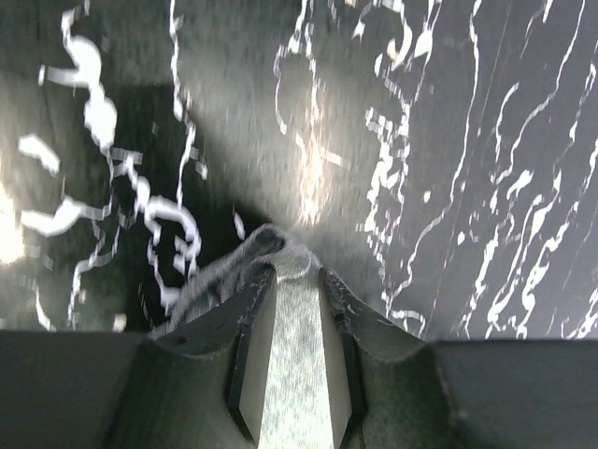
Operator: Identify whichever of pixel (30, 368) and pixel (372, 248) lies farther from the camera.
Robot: The farther one is pixel (372, 248).
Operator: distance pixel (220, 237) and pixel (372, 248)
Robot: Roughly 8.2 centimeters in a straight line.
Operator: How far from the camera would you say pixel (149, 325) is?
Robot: 14.6 centimeters.
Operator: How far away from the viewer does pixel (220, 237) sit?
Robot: Roughly 14.4 centimeters from the viewpoint.
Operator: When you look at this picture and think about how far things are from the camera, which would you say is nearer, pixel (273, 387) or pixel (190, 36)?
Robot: Pixel (190, 36) is nearer the lens.
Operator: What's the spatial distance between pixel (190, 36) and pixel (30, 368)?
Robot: ~10.7 centimeters
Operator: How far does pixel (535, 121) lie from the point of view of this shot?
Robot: Its depth is about 20.8 centimeters.
